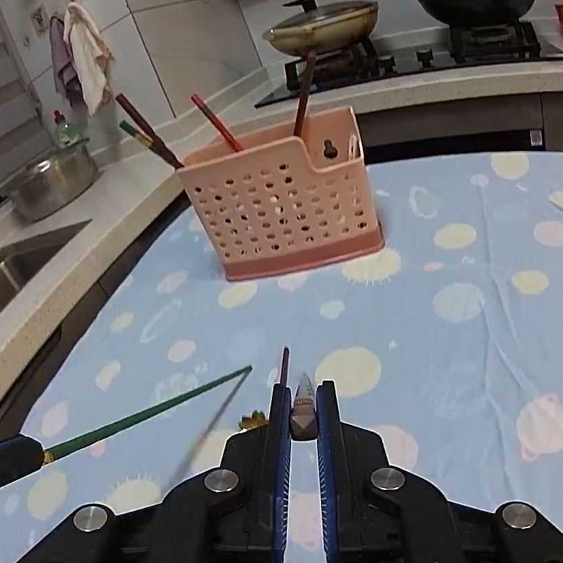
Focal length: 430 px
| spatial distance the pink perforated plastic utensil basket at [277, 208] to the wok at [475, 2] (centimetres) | 77.7 |
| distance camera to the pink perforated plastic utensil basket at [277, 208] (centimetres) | 42.2 |
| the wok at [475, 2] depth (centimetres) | 74.0 |
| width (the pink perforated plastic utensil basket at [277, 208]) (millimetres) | 179 |
